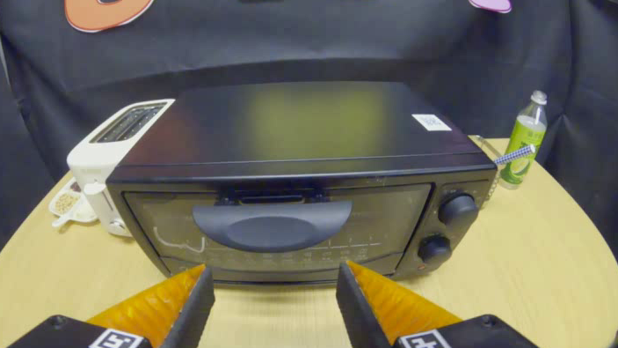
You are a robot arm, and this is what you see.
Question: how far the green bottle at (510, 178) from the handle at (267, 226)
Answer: It's about 46.6 cm.

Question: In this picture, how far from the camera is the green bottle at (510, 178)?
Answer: Estimated at 38.8 cm.

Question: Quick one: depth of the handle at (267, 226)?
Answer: Roughly 18.3 cm from the viewpoint.

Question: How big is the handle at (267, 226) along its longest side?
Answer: It measures roughly 9.4 cm.

